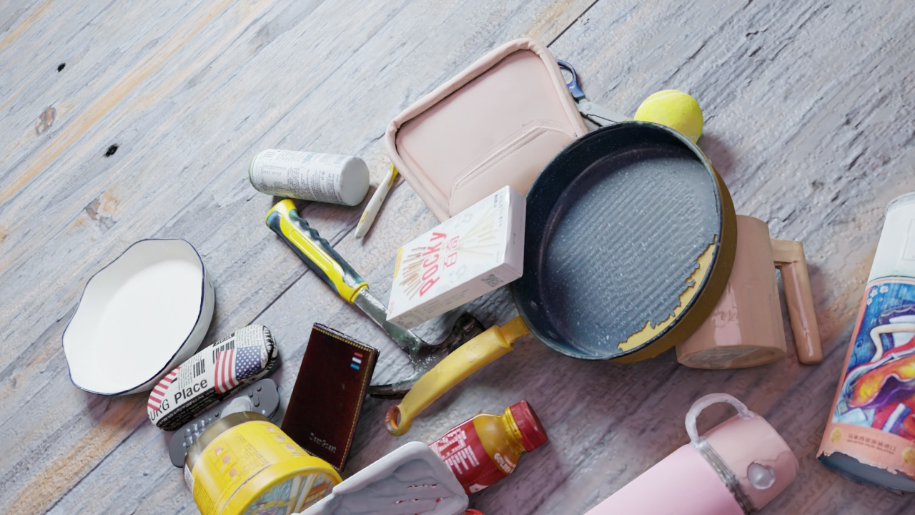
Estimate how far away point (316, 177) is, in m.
0.763
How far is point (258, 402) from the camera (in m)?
0.677
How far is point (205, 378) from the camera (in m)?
0.693
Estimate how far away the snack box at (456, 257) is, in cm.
59.9
